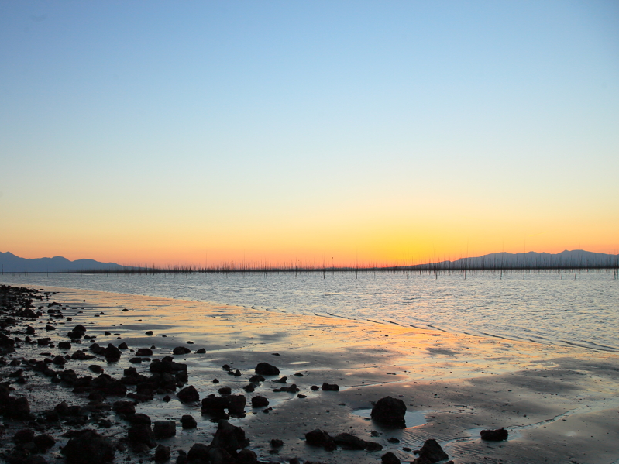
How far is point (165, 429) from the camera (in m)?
7.012
